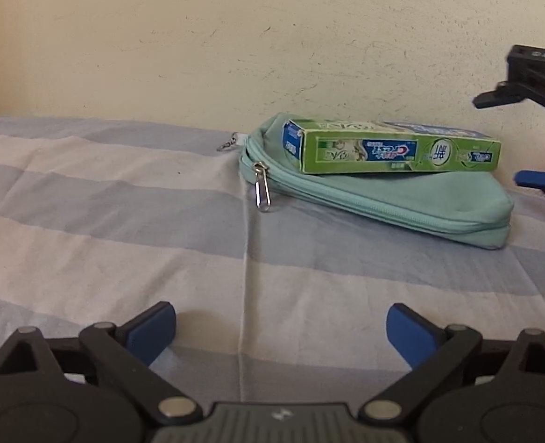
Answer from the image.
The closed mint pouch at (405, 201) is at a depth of 9 in.
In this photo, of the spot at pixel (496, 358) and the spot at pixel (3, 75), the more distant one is the spot at pixel (3, 75).
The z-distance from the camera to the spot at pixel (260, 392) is 5 in.
